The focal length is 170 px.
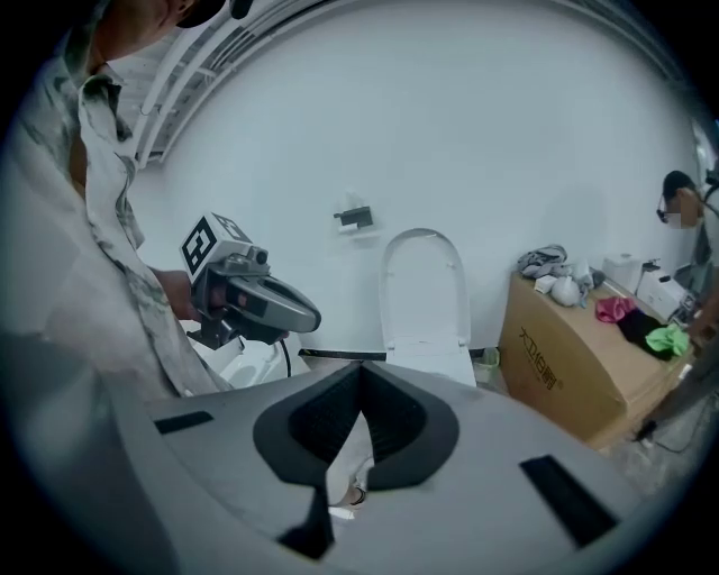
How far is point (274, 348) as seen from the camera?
107.1 centimetres

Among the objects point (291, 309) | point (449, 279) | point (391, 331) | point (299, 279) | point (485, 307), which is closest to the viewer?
point (291, 309)

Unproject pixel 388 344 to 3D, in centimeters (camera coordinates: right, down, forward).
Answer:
(13.7, 31.4, 80.9)

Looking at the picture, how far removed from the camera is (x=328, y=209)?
0.931m

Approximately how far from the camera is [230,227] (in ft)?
0.642

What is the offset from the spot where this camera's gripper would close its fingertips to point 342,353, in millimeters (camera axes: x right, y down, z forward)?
(-153, 578, 1307)

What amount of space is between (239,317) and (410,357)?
0.775 meters

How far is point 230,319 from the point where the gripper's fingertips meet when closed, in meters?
0.166

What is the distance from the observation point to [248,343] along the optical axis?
1.170 m

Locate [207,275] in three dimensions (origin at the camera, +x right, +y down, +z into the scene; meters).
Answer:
(-0.166, -0.006, 0.148)

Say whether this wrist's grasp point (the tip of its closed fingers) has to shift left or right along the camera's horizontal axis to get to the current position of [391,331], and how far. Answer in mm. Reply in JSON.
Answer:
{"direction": "right", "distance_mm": 158}

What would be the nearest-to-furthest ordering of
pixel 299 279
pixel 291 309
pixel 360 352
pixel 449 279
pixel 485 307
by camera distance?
pixel 291 309, pixel 449 279, pixel 485 307, pixel 299 279, pixel 360 352

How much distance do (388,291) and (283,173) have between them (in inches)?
37.03

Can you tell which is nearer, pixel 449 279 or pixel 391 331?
pixel 449 279

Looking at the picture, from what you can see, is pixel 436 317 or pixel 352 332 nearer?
pixel 436 317

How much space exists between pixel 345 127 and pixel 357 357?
1617mm

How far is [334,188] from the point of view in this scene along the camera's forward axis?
2.861 ft

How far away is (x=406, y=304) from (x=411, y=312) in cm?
4.7

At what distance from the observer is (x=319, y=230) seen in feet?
3.278

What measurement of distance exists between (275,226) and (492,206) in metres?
1.299

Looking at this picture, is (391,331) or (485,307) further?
(485,307)

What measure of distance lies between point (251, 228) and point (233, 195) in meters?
0.311

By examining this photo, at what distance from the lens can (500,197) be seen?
664 millimetres

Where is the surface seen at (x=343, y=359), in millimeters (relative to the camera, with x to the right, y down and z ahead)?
(-156, 717, 1456)

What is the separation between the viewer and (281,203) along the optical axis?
3.234 ft

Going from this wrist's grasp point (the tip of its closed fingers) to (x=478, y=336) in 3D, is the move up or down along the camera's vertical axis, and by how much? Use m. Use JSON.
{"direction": "down", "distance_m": 0.330}

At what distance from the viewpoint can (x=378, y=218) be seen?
0.886 metres
